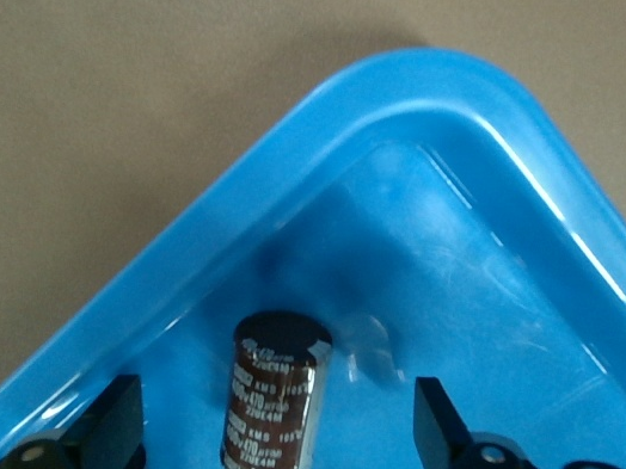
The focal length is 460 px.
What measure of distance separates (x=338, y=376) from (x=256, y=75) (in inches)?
4.01

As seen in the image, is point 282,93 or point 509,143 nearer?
point 509,143

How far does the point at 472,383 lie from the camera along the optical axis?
16.2 centimetres

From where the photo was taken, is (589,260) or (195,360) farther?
(195,360)

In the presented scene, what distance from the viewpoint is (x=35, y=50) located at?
12.8 cm

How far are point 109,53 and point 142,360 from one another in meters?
0.10

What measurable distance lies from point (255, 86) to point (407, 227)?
2.45 inches

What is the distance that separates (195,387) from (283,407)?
0.153 feet

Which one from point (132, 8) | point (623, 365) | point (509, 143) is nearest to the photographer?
point (509, 143)

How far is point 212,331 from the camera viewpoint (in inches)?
6.09

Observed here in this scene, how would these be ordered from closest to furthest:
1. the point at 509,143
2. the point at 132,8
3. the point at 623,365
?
the point at 509,143, the point at 132,8, the point at 623,365

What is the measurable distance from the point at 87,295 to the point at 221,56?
89 mm

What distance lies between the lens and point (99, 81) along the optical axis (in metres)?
0.13

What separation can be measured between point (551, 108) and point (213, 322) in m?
0.12

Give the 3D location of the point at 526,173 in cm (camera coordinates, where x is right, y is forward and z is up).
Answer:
(4.9, 10.7, 1.4)

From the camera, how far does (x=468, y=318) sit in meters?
0.15

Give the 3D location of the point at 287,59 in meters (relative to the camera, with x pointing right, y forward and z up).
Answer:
(-0.007, 0.129, 0.049)

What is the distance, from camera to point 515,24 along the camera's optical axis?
0.416ft

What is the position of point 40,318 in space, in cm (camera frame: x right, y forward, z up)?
(-9.3, 15.5, -2.8)

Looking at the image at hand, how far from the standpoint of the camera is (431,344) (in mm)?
157

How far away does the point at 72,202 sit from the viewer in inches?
5.61

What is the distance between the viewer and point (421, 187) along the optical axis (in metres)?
0.14
